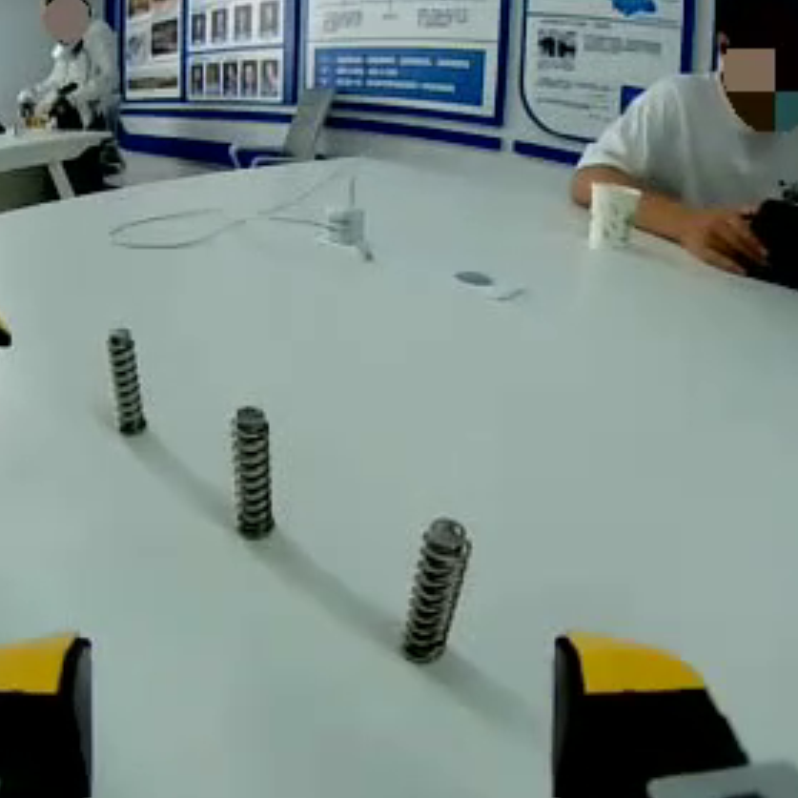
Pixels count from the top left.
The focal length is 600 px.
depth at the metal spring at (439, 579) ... 17.5 cm
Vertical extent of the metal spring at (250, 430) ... 5.7 cm
